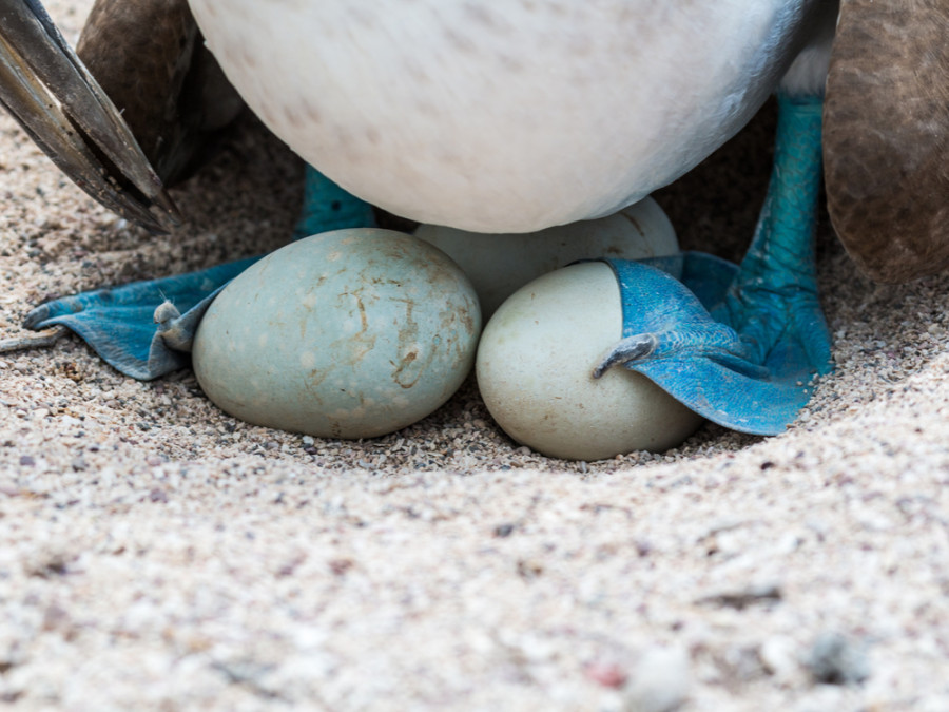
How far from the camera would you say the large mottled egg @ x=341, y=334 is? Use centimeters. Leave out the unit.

30.5

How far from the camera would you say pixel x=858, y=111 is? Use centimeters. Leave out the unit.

29.1

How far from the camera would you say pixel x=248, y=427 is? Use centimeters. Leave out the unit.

31.6

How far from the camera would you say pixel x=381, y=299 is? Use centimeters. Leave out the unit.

30.7

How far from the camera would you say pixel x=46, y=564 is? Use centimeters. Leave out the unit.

23.7

